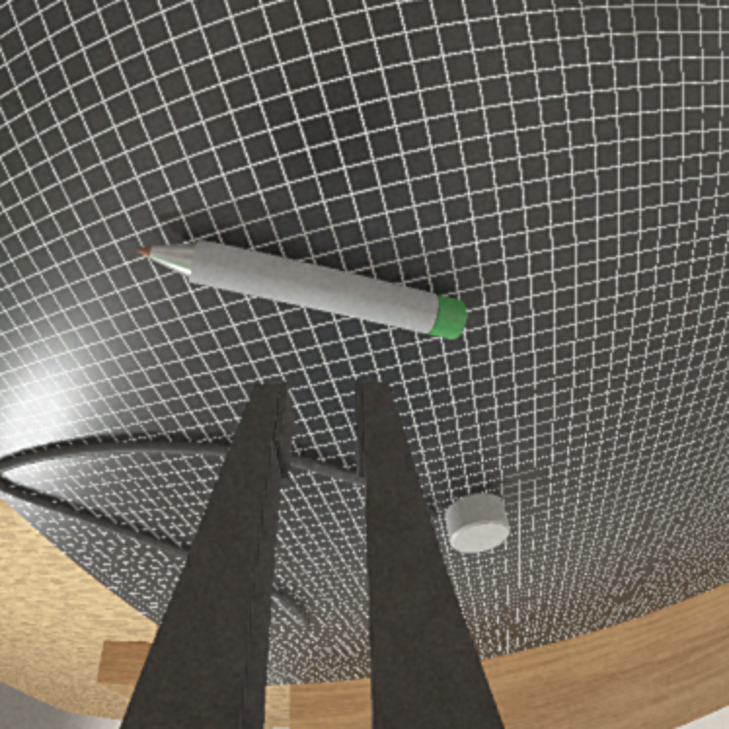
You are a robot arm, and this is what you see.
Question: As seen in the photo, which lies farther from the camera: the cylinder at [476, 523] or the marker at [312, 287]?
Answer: The cylinder is deeper.

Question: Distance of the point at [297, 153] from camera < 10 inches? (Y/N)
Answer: Y

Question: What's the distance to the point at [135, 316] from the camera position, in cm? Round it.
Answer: Maybe 20 centimetres.

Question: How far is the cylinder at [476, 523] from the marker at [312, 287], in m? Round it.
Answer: I get 0.17 metres.

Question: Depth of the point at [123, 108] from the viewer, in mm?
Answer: It's 143 millimetres away.

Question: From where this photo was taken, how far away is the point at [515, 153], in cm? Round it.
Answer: Close to 16 centimetres.

